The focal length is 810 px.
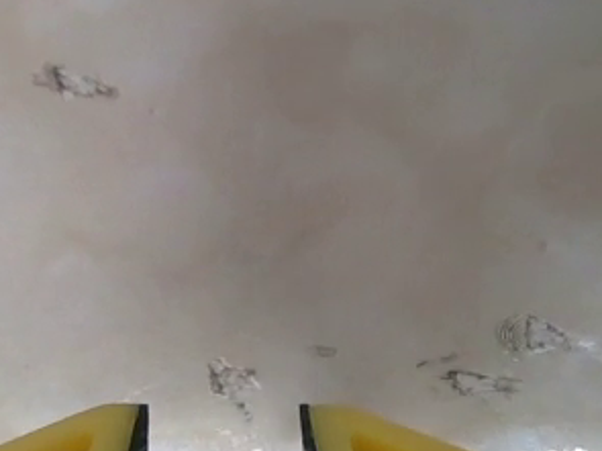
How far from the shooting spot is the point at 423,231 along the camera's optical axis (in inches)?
4.98

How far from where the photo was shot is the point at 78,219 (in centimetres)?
13.0

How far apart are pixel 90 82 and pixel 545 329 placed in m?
0.081

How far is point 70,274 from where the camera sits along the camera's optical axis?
13.1cm

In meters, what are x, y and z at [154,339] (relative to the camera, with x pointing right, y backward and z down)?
(-0.024, -0.132, 0.018)

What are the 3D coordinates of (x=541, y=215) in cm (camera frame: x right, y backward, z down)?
(3.6, -12.5, -0.2)

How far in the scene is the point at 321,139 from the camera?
125 millimetres

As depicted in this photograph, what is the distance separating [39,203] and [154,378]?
34 mm

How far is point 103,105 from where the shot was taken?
0.127 m

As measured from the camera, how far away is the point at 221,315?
13.0cm

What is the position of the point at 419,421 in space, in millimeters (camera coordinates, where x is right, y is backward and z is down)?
(18, -131, 30)

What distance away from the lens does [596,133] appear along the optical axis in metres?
0.123

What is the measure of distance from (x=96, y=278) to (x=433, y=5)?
2.71 inches

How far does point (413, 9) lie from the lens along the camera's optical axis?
12.2 cm

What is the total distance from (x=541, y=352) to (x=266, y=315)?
0.138 feet

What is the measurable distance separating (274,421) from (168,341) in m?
0.021

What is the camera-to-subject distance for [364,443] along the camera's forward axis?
0.276 ft

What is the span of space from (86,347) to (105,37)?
51 mm
